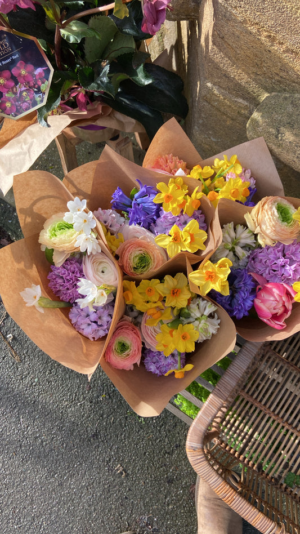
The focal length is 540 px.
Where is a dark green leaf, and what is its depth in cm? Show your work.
Pixel: (160, 91)
Opposite edges: (125, 80), (187, 106)
Size in pixels = sqrt((187 - 125)^2 + (106 - 80)^2) = 67 px
True size ≈ 11.7 cm
Distance from the camera = focal length * true size / size in pixels = 540 * 11.7 / 67 = 94.3 cm
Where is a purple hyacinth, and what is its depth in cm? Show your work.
Pixel: (176, 219)
Opposite edges: (151, 225), (205, 218)
Size in pixels = sqrt((205 - 151)^2 + (225 - 218)^2) = 54 px
True size ≈ 7.0 cm
Distance from the camera = focal length * true size / size in pixels = 540 * 7.0 / 54 = 70.0 cm
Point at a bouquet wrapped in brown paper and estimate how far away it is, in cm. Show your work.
Pixel: (216, 167)
Opposite edges: (150, 147), (281, 185)
Size in pixels = sqrt((281 - 150)^2 + (185 - 147)^2) = 136 px
True size ≈ 18.8 cm
Distance from the camera = focal length * true size / size in pixels = 540 * 18.8 / 136 = 74.6 cm
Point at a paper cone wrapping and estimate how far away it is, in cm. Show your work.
Pixel: (168, 386)
Opposite edges: (129, 404), (227, 314)
Size in pixels = sqrt((227 - 129)^2 + (404 - 314)^2) = 133 px
True size ≈ 17.7 cm
Distance from the camera = focal length * true size / size in pixels = 540 * 17.7 / 133 = 71.9 cm
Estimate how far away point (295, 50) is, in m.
0.74
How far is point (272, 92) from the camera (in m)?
0.83
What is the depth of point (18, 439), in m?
1.19
